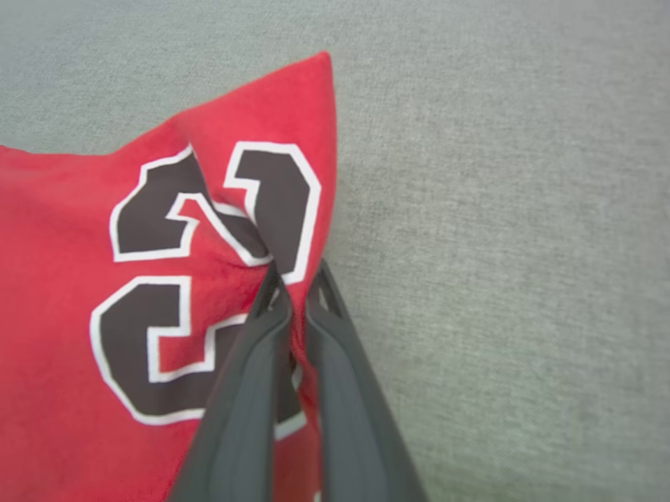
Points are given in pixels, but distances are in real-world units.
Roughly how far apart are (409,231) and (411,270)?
1.7cm

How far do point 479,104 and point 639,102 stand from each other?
0.071 meters

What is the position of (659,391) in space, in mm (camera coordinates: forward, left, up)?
(109, -99, -43)

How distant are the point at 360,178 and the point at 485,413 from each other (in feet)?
0.322

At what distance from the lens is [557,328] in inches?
4.64

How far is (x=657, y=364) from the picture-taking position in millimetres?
112

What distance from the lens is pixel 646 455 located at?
102 millimetres

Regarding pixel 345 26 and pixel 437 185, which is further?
pixel 345 26

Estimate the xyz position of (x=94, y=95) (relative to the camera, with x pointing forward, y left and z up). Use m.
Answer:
(0.193, 0.148, 0.096)

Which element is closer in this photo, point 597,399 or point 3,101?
point 597,399

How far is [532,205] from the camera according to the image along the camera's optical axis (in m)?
0.138

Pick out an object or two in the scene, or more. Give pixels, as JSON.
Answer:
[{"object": "number", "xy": [233, 229]}]

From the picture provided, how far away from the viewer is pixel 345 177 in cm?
15.0

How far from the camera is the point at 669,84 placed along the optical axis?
16.5 centimetres

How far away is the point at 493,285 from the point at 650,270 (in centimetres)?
5.4

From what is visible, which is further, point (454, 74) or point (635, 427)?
point (454, 74)

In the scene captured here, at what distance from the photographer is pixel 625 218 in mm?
133

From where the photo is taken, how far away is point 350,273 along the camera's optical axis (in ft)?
0.428
